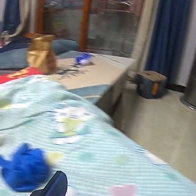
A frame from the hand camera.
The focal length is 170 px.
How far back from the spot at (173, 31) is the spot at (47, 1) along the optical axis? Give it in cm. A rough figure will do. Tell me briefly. Just about 69cm.
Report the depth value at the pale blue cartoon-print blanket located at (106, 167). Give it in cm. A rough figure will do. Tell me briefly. About 22cm from the camera.
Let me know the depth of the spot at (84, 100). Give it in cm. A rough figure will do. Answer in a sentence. The depth is 38cm.
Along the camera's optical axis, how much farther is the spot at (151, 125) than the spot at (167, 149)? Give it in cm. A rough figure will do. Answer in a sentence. Depth difference is 27cm.
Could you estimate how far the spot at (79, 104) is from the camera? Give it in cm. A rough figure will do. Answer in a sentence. It's 36cm away.
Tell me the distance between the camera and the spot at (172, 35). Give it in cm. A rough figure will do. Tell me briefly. 171cm or so.
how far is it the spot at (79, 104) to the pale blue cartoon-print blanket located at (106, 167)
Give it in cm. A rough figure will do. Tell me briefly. Just about 18cm.
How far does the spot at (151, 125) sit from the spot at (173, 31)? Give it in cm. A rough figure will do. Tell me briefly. Somewhere around 114cm.
